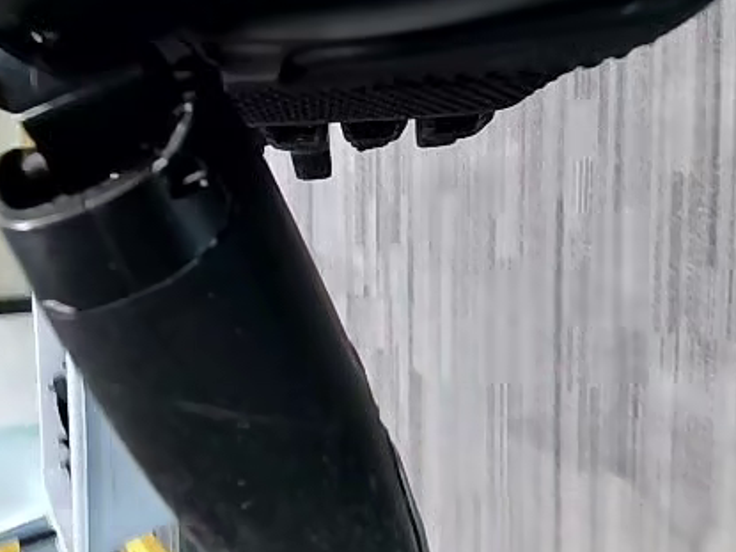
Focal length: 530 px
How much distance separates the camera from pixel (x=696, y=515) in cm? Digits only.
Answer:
61.2
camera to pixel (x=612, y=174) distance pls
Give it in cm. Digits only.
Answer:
65.4
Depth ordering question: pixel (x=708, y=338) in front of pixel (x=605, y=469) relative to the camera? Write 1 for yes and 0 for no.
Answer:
1
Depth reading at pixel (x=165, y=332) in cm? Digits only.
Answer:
6.7
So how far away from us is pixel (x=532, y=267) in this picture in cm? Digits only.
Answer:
74.1
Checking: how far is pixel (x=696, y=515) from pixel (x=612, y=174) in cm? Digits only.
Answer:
37.8
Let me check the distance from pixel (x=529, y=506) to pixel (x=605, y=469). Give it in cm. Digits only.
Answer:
13.8
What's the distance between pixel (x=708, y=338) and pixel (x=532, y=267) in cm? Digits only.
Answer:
21.0
